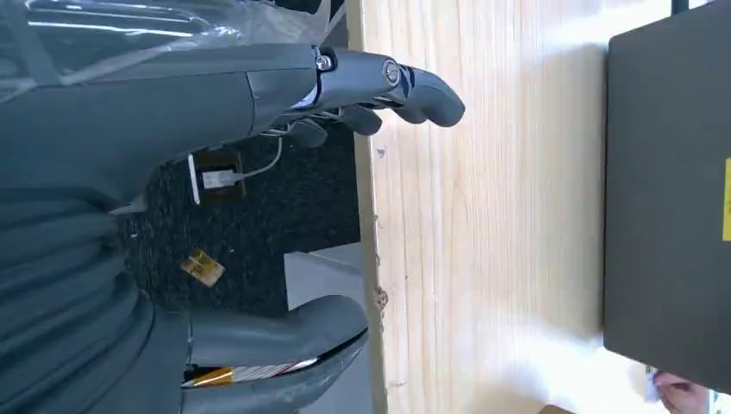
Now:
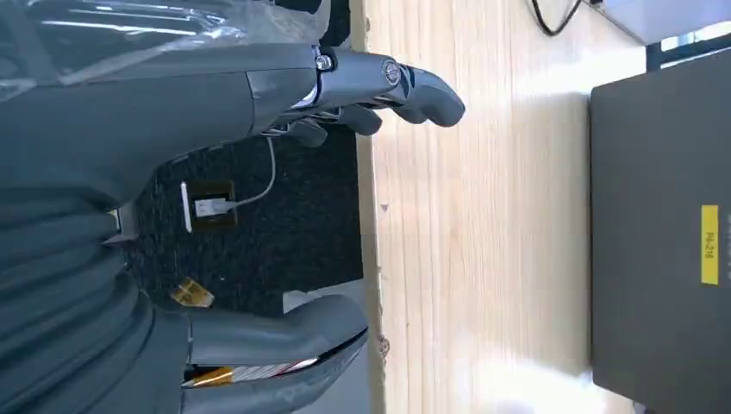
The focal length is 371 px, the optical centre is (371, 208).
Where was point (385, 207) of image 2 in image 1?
[382, 152]
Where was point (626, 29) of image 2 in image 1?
out of view
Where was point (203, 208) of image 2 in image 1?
[211, 180]
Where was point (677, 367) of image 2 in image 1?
[693, 329]
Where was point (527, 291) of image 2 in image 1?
[535, 249]
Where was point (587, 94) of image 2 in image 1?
[604, 44]
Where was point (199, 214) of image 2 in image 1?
[207, 186]
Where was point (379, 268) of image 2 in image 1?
[376, 217]
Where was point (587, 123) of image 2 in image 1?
[603, 76]
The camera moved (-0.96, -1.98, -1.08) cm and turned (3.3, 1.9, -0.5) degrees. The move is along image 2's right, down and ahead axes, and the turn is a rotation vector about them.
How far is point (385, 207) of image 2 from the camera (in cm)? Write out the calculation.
Same point in image 1: (382, 152)
Lens distortion: small
Corrected for the turn = (382, 152) rotated by (-3.3, -1.9, 0.5) degrees = (370, 174)
Disparity in y = 174 - 207 = -33 px
Pixels from centre = 174 - 208 = -34 px
Depth = (focal length * move down - pixels from centre * move ahead) / disparity = (371 * (-1.98) - (-34) * (-1.08)) / (-33) = (-734.58 - 36.72) / (-33) = -771.3 / (-33) = 23.4 cm
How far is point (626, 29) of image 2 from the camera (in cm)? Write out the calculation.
Same point in image 1: out of view, so can't triangulate
Depth ~ 48.9 cm
